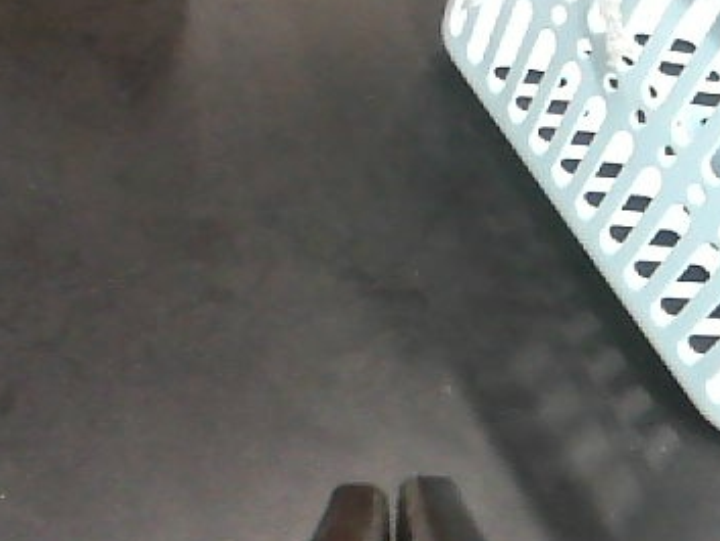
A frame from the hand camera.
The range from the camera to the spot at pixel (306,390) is 329mm.
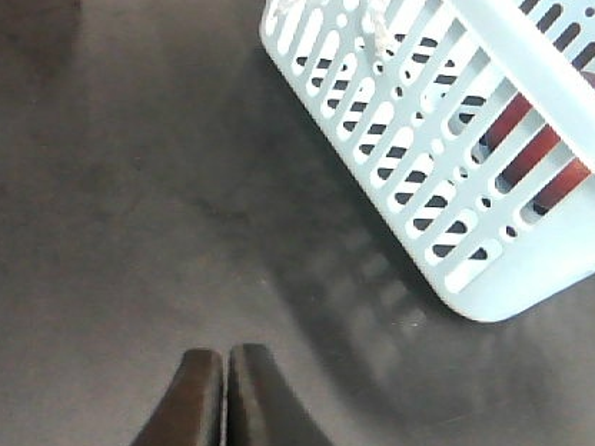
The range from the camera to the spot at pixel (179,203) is 351mm.
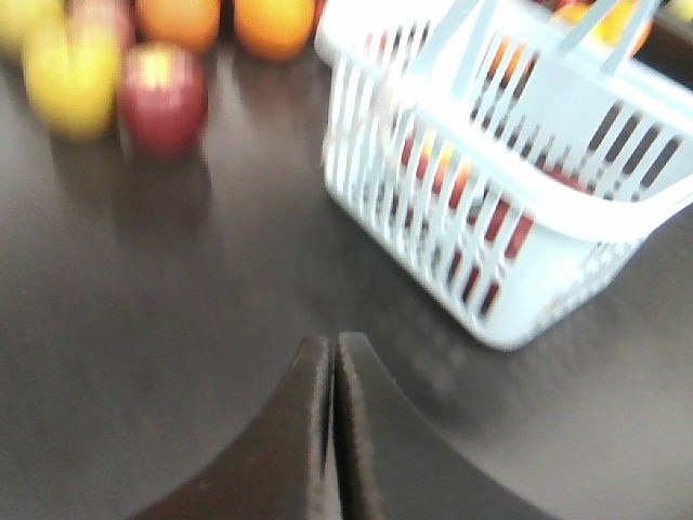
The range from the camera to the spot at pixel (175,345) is 353mm.
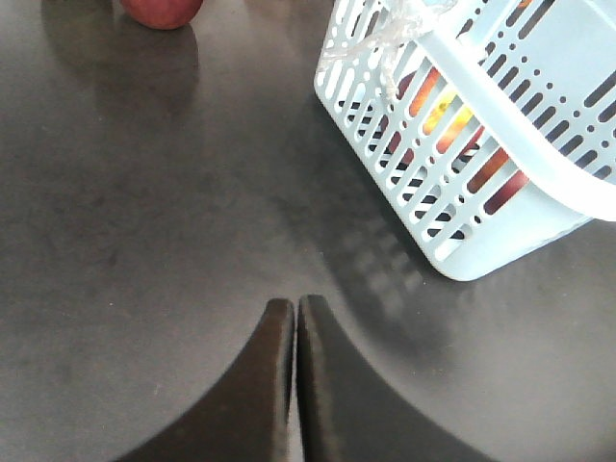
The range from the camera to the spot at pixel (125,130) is 358mm.
